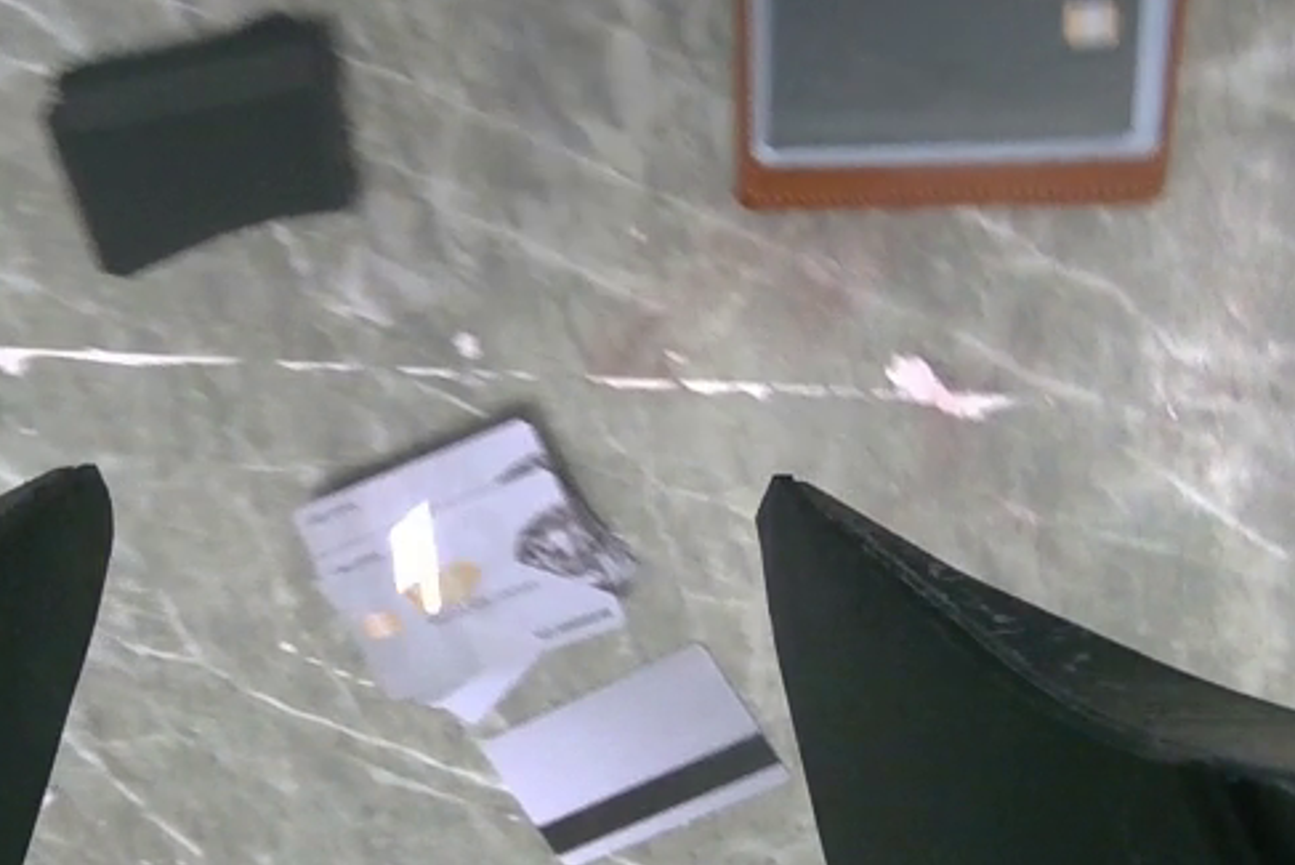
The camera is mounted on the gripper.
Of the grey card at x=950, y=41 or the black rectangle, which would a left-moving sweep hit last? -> the black rectangle
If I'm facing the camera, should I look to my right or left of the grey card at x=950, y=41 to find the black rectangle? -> right
